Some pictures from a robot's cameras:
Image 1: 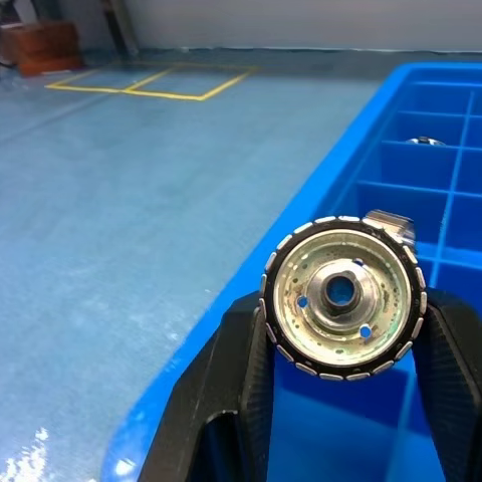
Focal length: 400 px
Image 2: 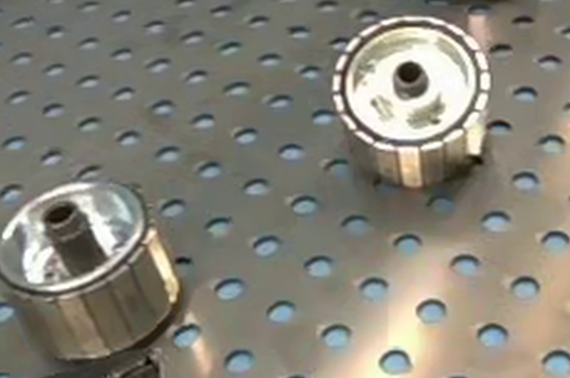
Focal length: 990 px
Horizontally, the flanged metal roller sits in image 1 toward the right.
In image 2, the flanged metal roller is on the right.
